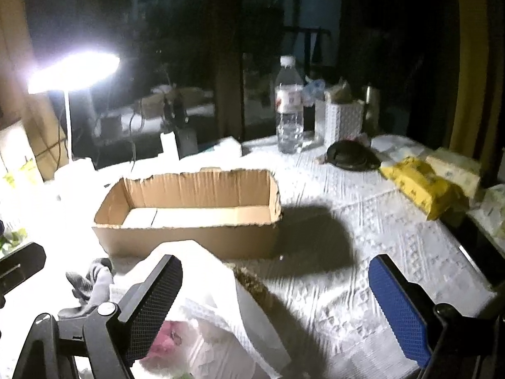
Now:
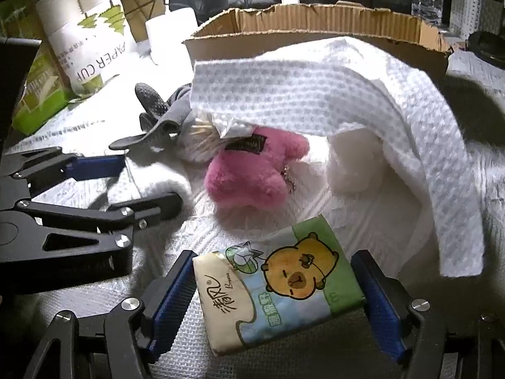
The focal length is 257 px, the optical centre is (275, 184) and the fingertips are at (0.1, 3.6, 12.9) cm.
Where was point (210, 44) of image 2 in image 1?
[108, 231]
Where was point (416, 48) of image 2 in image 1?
[250, 227]
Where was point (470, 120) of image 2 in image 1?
[310, 255]
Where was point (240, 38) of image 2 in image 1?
[128, 231]
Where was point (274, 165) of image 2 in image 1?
[165, 332]
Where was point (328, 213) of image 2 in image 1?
[203, 353]
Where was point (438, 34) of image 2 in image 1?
[276, 192]
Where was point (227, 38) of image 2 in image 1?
[119, 230]
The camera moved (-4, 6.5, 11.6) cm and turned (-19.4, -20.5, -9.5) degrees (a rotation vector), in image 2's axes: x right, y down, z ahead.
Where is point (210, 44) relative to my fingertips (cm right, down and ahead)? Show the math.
In image 1: (108, 231)
Lens distortion: too large to triangulate
Depth by eye ≈ 21.9 cm
Right of the camera ≈ -6.3 cm
Down from the camera ≈ -13.7 cm
From the fingertips = (right, down, depth) - fingertips = (-6.3, -13.7, 21.9) - (0.1, 3.6, 12.9) = (-6.4, -17.3, 9.0) cm
Would the fingertips close on that exact spot? no
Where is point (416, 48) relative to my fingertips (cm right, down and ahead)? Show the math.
In image 1: (250, 227)
Lens distortion: too large to triangulate
Depth by eye ≈ 16.4 cm
Right of the camera ≈ 11.5 cm
Down from the camera ≈ -11.1 cm
From the fingertips = (right, down, depth) - fingertips = (11.5, -11.1, 16.4) - (0.1, 3.6, 12.9) = (11.4, -14.7, 3.5) cm
Would the fingertips close on that exact spot? no
